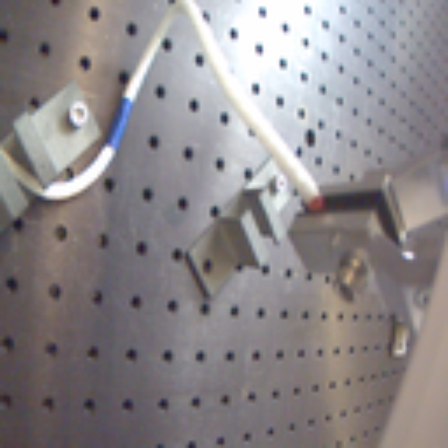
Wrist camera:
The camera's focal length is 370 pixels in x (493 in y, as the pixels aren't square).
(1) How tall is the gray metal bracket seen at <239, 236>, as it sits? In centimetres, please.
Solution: 2.8 cm
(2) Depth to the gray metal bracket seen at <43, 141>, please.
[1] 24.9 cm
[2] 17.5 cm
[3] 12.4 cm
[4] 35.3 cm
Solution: [2]
